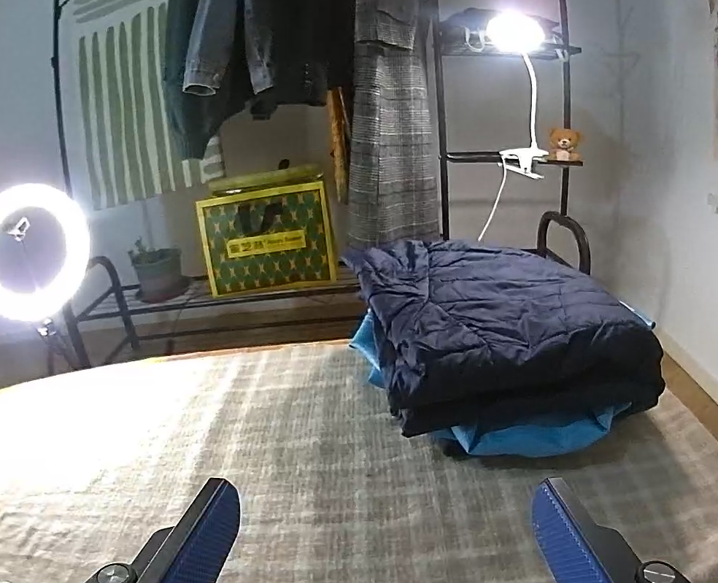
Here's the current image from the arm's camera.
i need the depth for the spot at (111, 79)
[cm]
Answer:
Approximately 102.4 cm.
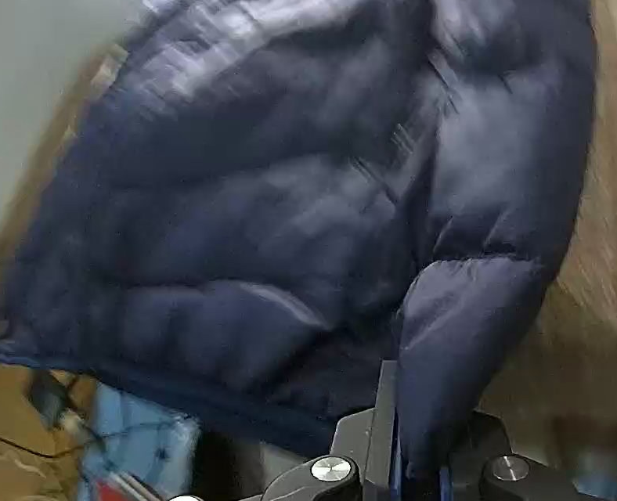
i need the depth for the spot at (570, 337)
[cm]
Answer:
Approximately 10.1 cm.
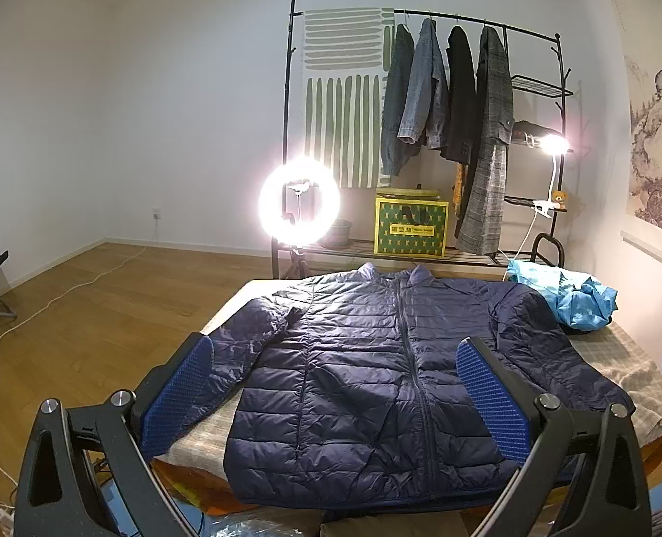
i need the depth for the spot at (309, 372)
[cm]
Answer:
Approximately 50.9 cm.
